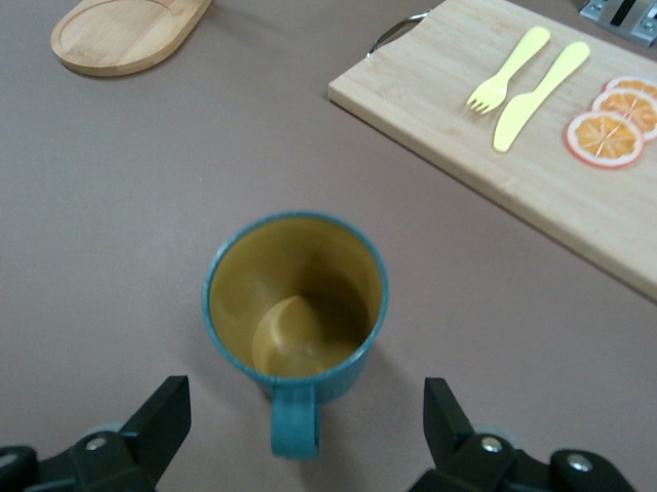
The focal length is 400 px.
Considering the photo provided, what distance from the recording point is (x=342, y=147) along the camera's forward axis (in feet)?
1.14

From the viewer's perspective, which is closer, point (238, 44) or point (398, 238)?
point (398, 238)

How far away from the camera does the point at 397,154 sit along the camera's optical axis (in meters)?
0.34

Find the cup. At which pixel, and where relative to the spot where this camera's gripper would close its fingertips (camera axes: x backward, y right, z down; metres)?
(298, 296), offset (-0.110, -0.013, -0.030)

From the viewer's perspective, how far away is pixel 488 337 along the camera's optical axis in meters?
0.26

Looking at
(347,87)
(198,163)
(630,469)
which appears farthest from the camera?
(347,87)

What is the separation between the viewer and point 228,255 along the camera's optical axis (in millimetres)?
188

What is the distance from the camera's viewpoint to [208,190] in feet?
1.07

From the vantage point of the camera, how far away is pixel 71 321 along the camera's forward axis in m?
0.27

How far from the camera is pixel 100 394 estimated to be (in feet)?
0.81

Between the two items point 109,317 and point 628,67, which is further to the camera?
point 628,67

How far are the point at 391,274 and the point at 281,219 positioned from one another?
0.12 metres

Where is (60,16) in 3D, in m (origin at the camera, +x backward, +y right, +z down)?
(-0.453, -0.311, -0.268)

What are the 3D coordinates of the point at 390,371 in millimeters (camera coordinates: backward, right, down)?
(-252, 37, 77)

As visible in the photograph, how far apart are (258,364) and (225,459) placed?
56mm

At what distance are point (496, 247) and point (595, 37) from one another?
304mm

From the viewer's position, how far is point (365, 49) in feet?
1.38

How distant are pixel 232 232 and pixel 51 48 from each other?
324mm
